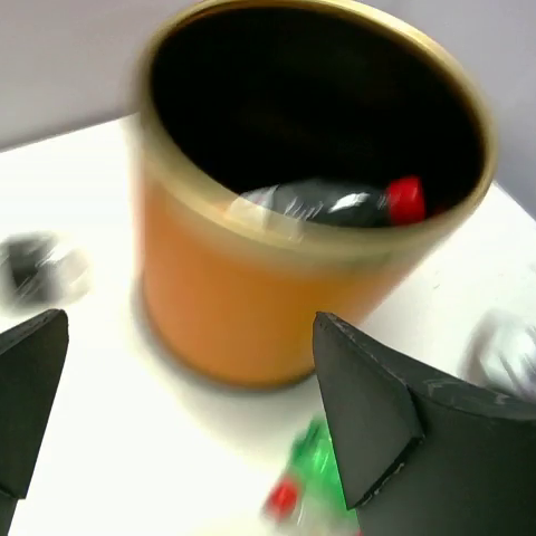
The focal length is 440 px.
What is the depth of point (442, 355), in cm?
47.4
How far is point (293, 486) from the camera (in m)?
0.365
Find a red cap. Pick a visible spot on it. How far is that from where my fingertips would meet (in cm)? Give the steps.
Where the fingertips would meet: at (187, 321), depth ~ 14.9 cm
Red cap: at (404, 192), depth ~ 29.6 cm
Forward = object depth - fingertip depth = 29.6 - 14.9 = 14.7 cm
Right of the fingertips ~ 14.2 cm
Down from the fingertips ~ -7.1 cm
Total distance = sqrt(forward**2 + right**2 + down**2) = sqrt(14.7**2 + 14.2**2 + (-7.1)**2) = 21.6 cm
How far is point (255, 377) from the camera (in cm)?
39.7
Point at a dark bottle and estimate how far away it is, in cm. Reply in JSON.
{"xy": [317, 200], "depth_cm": 31.5}
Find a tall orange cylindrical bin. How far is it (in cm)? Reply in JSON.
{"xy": [262, 92], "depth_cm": 36.9}
